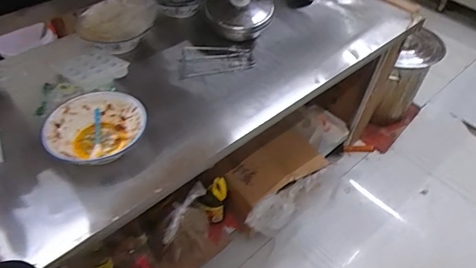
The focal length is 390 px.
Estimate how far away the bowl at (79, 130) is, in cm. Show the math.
Edge pixels: (41, 128), (145, 127)
Physical size ≈ 24.8 cm
Size in the image = √((145 - 41)² + (128 - 127)²) = 104 px
Distance = focal length · physical size / size in the image = 390 · 24.8 / 104 = 93.0 cm
